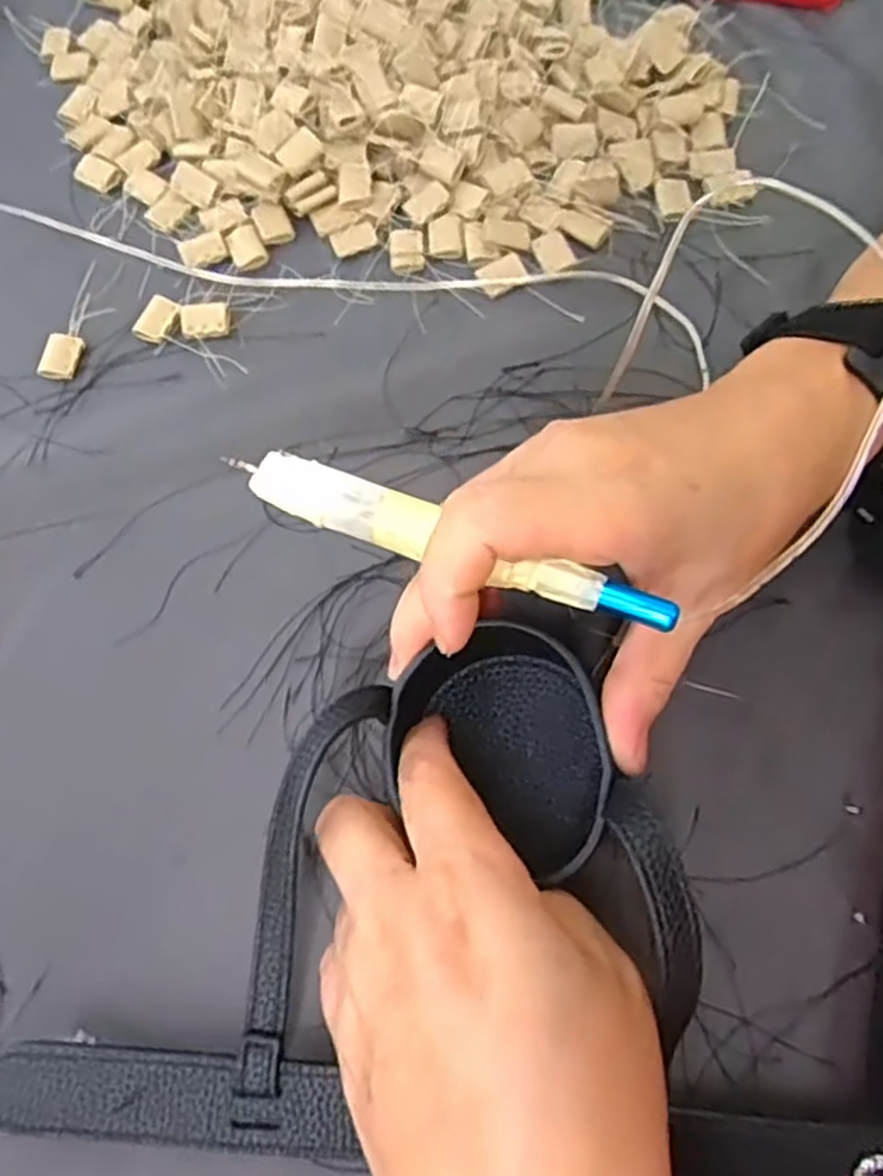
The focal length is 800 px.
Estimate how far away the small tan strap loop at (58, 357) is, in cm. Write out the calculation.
Edge pixels: (69, 333), (53, 380)
Actual size parallel to the image plane: about 2.1 cm
Apparent size = sqrt((69 - 53)^2 + (380 - 333)^2) = 50 px
Distance from the camera = focal length * actual size / apparent size = 800 * 2.1 / 50 = 33.6 cm
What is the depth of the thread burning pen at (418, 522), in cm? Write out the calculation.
Edge pixels: (224, 461), (678, 623)
Actual size parallel to the image plane: about 13.9 cm
Apparent size = sqrt((678 - 224)^2 + (623 - 461)^2) = 482 px
Distance from the camera = focal length * actual size / apparent size = 800 * 13.9 / 482 = 23.1 cm
